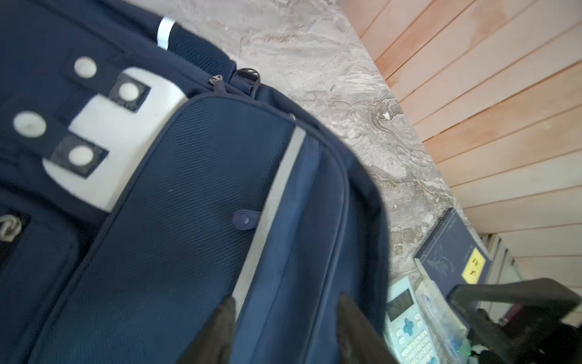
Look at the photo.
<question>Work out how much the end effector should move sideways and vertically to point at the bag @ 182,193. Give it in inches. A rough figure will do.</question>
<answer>left: 3 in / up: 1 in</answer>
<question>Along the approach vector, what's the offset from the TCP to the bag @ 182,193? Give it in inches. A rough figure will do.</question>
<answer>approx. 3 in</answer>
